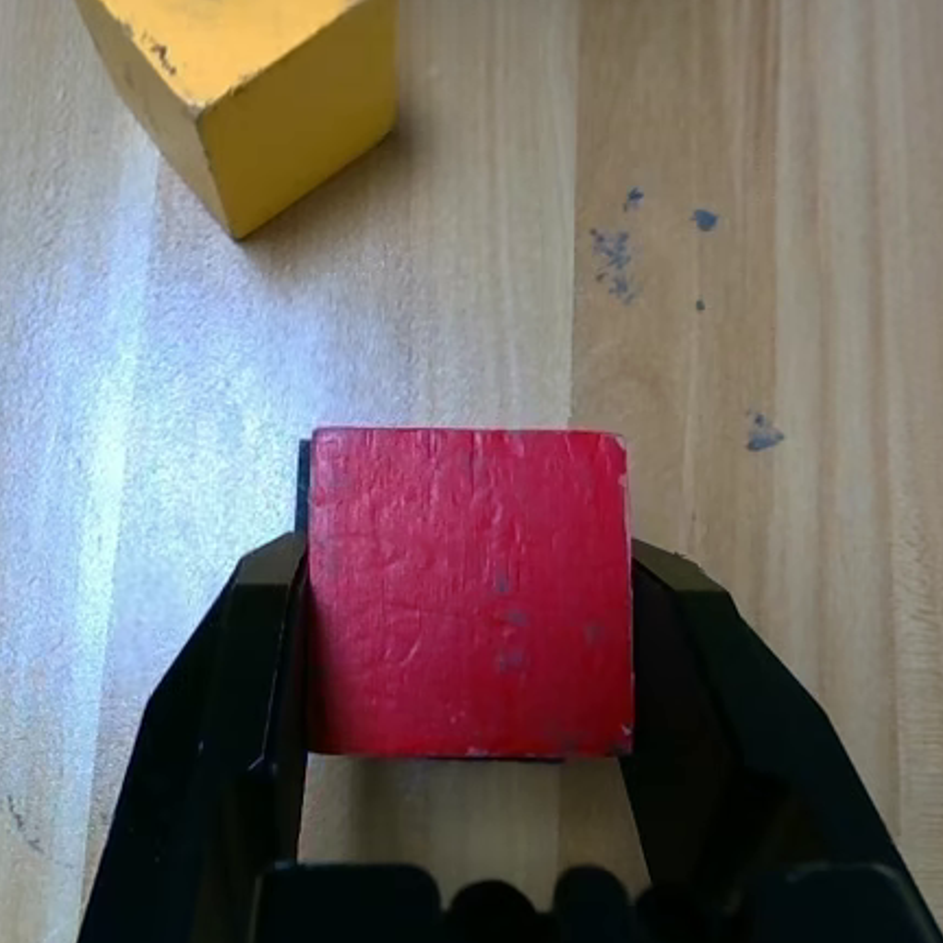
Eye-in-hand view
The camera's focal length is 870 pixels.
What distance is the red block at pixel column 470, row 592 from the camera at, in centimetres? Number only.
11.0
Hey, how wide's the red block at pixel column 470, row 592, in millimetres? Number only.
40
